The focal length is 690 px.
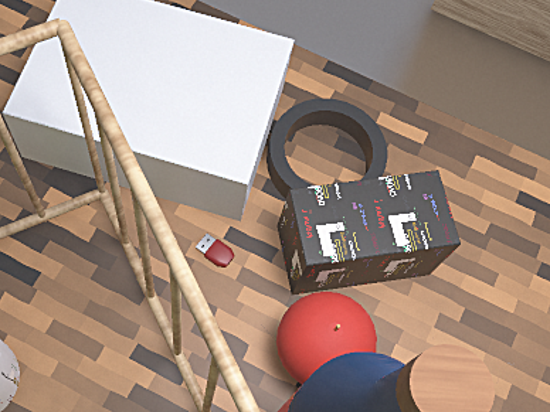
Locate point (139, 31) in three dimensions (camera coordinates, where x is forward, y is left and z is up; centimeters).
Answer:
(57.1, 11.1, 14.2)

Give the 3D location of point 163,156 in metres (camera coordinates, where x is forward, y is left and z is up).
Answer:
(0.526, 0.084, 0.038)

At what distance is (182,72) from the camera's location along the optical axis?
0.559m

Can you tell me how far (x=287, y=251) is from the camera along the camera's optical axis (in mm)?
564

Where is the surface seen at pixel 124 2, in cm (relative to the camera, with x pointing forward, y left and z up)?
(58.1, 12.5, 16.9)

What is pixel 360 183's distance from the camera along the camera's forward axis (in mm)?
536

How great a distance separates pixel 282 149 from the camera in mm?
596

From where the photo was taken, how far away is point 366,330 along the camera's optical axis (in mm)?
499

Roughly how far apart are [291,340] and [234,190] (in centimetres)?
12.5

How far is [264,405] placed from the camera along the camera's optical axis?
0.528 m

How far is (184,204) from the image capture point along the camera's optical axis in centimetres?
58.8

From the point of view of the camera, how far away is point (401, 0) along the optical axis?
1.876m

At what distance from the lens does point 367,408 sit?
11.59 inches
